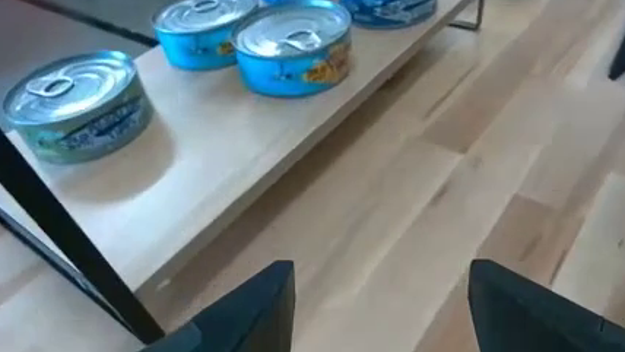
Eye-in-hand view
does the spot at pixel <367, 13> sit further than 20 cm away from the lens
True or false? True
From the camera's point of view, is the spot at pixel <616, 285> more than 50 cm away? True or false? False
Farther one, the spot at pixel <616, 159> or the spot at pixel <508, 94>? The spot at pixel <508, 94>
